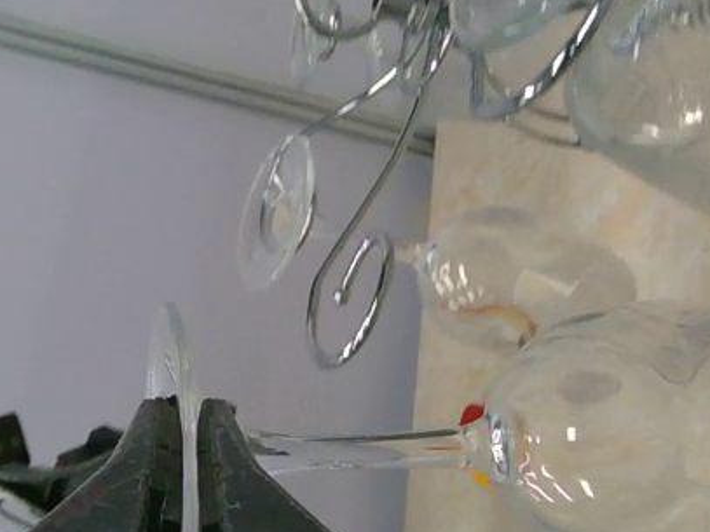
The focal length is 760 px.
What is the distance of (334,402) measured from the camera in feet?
3.147

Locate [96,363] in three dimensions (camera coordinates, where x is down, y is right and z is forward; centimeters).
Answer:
(11.5, -30.5, 85.0)

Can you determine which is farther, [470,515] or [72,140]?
[72,140]

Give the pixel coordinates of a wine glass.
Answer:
(173, 381)

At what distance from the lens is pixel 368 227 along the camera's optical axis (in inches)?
41.47

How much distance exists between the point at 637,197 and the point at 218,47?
1.746 ft

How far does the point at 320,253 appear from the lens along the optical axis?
3.304 ft

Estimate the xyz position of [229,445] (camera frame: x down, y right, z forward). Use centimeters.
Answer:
(2.7, -1.9, 10.9)

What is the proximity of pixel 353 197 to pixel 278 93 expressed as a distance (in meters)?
0.173

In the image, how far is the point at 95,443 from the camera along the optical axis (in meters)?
0.529

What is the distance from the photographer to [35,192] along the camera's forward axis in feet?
2.872

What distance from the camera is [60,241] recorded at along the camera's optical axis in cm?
87.2

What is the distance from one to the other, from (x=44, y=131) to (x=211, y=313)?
0.310 meters

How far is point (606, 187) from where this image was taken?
70.1 cm

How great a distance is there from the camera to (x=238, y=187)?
3.240 ft

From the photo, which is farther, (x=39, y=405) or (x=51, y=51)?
(x=51, y=51)

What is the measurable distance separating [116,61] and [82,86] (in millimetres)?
53
